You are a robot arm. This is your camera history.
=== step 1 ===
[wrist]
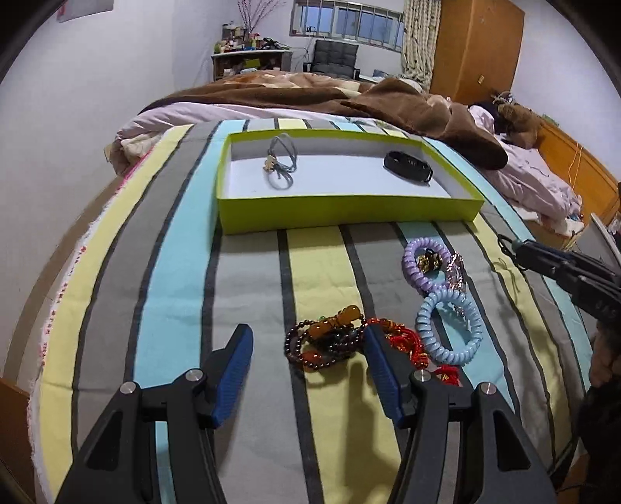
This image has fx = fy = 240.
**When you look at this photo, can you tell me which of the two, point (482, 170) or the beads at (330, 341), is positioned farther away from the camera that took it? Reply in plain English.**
Of point (482, 170) and the beads at (330, 341), the camera is farther from point (482, 170).

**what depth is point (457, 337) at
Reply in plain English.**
Point (457, 337) appears at a camera distance of 140 millimeters.

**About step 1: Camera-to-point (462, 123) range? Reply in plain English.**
Looking through the camera, point (462, 123) is about 462 millimeters away.

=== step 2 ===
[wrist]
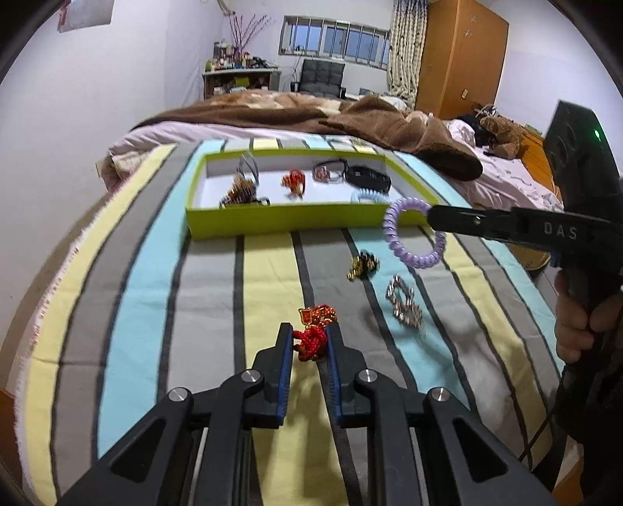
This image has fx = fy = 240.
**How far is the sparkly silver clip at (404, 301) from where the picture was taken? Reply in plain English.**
Seen from the camera, the sparkly silver clip at (404, 301) lies at a depth of 183 millimeters.

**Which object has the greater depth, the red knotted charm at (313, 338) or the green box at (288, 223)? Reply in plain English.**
Of the red knotted charm at (313, 338) and the green box at (288, 223), the more distant from the viewpoint is the green box.

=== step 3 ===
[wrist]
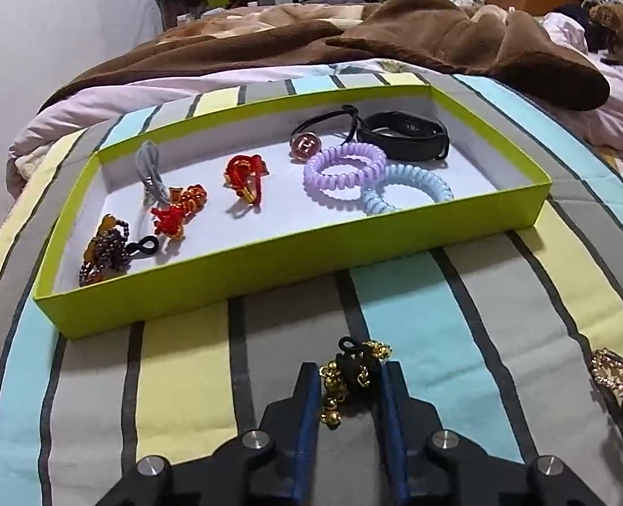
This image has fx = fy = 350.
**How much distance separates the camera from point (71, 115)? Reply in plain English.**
From where the picture was taken, point (71, 115) is about 487 millimeters away.

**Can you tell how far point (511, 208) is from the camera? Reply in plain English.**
The camera is separated from point (511, 208) by 162 millimeters.

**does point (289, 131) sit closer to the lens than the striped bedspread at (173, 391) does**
No

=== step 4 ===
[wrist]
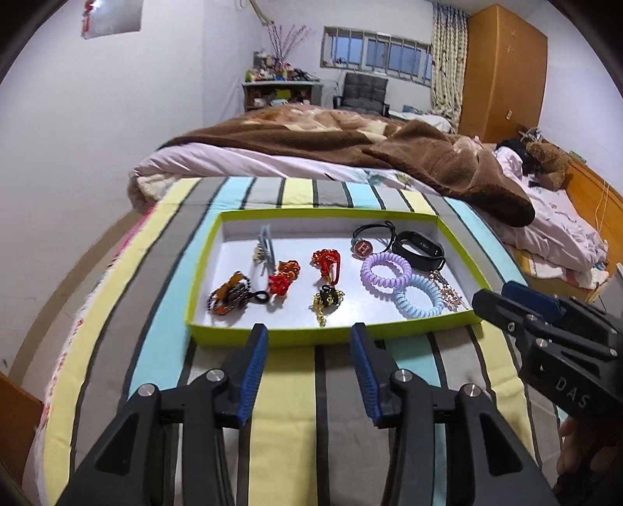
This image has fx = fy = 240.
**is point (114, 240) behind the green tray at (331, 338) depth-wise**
Yes

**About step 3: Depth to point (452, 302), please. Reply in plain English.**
The estimated depth of point (452, 302) from the camera is 147 millimeters.

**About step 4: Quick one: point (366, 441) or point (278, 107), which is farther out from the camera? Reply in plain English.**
Ranking point (278, 107) and point (366, 441) by depth, the farther comes out as point (278, 107).

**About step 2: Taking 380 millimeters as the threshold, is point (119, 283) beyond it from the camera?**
No

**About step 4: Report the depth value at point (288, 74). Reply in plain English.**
The scene depth at point (288, 74) is 1871 millimeters.

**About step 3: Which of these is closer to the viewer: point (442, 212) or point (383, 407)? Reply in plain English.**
Of point (442, 212) and point (383, 407), the shallower in depth is point (383, 407).

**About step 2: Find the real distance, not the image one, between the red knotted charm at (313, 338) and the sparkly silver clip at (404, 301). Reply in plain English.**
distance from the red knotted charm at (313, 338) to the sparkly silver clip at (404, 301) is roughly 95 millimeters

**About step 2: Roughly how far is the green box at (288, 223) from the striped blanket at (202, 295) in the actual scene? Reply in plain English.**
The vector from the green box at (288, 223) to the striped blanket at (202, 295) has a length of 101 millimeters.

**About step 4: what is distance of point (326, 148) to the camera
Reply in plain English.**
Point (326, 148) is at a depth of 674 millimeters.

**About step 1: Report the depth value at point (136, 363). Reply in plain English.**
The distance between the lens and point (136, 363) is 108 millimeters.

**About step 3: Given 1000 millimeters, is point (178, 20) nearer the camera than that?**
No

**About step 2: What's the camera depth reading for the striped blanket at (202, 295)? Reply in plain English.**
The striped blanket at (202, 295) is at a depth of 164 millimeters.

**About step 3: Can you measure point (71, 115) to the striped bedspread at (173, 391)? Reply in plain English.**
From point (71, 115) to the striped bedspread at (173, 391) it is 610 millimeters.

